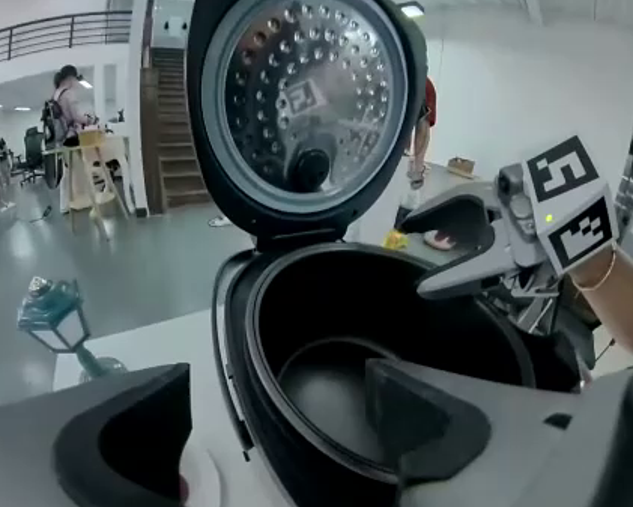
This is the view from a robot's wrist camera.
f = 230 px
Query: Let me know the depth of pixel column 411, row 77.
Result: 22.2 cm.
Query: Pixel column 244, row 136 — depth?
Result: 17.6 cm.
Query: farther from camera: pixel column 272, row 152 than pixel column 205, row 324? (Y/N)
Result: N.
Query: Tell me the distance from the camera to pixel column 235, row 378.
Result: 11.5 cm.
